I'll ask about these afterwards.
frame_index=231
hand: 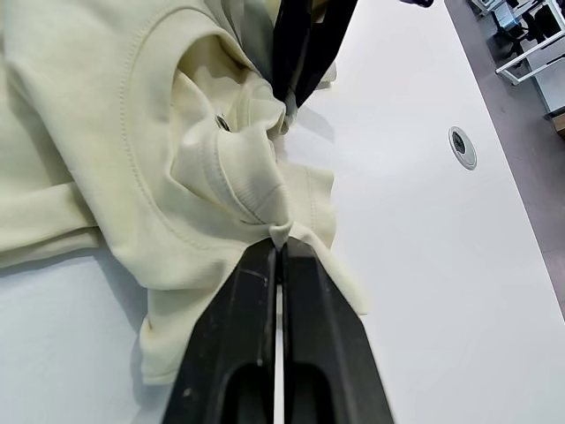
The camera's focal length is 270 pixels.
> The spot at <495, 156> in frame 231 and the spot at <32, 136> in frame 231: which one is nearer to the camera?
the spot at <32, 136> in frame 231
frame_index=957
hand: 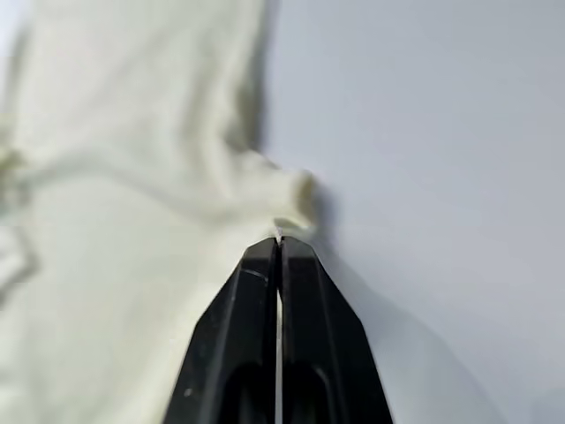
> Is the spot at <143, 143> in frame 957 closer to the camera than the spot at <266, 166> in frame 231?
no
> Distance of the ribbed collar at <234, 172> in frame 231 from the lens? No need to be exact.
~10 centimetres
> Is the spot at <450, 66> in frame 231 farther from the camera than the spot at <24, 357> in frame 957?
yes
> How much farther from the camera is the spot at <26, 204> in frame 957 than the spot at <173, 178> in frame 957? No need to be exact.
~4 centimetres
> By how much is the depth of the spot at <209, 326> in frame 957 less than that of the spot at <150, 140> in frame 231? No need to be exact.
5 centimetres
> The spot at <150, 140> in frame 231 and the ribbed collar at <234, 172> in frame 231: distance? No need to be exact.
~4 centimetres
